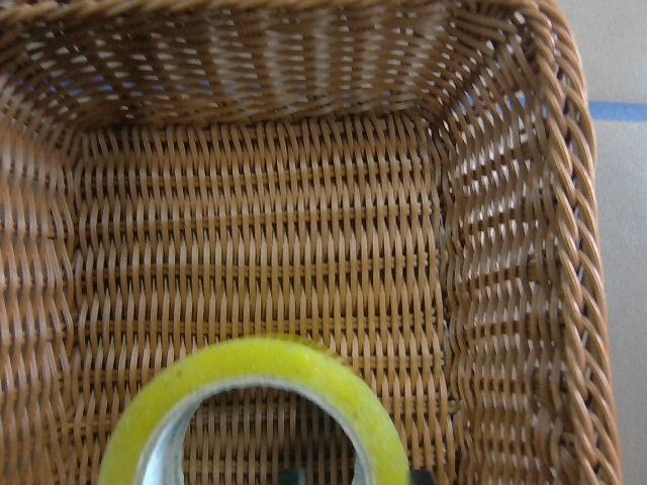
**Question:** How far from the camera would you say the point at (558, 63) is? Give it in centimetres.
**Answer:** 17.2 centimetres.

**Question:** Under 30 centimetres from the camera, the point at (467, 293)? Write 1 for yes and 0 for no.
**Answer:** 1

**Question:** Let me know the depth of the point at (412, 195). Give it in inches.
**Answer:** The camera is 8.8 inches from the point at (412, 195).

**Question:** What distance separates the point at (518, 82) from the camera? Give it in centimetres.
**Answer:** Maybe 18.2 centimetres.

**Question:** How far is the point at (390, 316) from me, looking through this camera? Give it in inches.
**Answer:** Looks like 8.7 inches.

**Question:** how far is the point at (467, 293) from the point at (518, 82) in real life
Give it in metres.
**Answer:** It comes to 0.090 metres.

